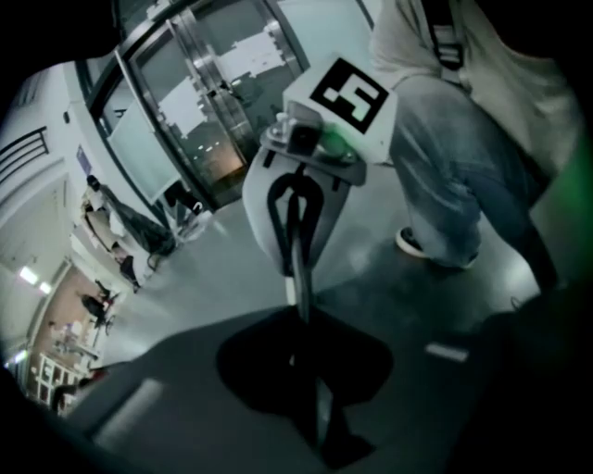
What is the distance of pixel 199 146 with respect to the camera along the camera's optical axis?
1.18 m

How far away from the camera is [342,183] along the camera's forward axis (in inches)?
4.94

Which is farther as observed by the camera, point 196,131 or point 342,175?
point 196,131

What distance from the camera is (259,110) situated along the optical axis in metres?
0.97

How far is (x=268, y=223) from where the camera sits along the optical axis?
0.367 ft

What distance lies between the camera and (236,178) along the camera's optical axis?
1503 mm

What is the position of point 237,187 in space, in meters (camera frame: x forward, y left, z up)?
(1.586, 0.737, 0.614)

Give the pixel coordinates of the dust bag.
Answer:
(298, 264)

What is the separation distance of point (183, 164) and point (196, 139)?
1.095 feet

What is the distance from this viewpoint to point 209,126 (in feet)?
3.47

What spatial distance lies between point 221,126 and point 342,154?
5.306 ft

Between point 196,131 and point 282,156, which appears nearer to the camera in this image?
point 282,156

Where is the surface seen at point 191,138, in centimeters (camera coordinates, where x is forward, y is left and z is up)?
(109.8, 114.5, 106.8)

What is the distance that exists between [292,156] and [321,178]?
34 mm

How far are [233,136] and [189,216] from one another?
1090mm

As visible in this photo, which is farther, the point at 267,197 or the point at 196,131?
the point at 196,131

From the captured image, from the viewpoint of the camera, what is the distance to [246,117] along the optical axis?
1012 millimetres

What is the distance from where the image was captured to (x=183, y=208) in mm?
1461
